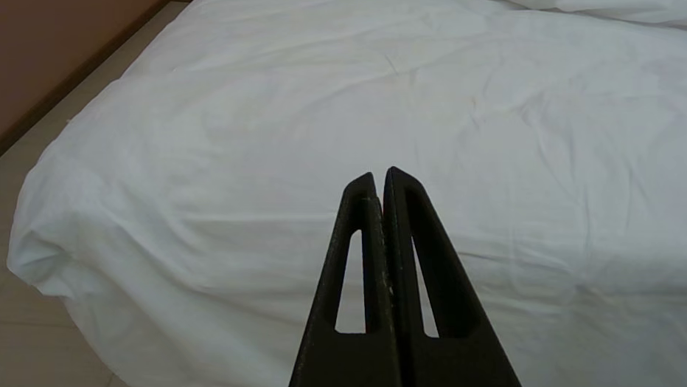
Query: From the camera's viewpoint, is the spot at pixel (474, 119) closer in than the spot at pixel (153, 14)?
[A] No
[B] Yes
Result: B
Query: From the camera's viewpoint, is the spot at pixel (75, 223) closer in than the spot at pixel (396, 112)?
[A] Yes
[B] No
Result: A
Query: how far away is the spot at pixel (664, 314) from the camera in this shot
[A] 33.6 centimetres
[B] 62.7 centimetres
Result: A
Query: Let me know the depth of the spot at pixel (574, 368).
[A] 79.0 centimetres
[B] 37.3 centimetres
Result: B
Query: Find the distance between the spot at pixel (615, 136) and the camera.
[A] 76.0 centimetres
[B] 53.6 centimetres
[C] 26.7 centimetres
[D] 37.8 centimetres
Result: D
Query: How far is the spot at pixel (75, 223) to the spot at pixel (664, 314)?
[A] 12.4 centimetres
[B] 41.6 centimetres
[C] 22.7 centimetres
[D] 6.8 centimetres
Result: B
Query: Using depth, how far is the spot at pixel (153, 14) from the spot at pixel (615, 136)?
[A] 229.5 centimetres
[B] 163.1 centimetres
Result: A
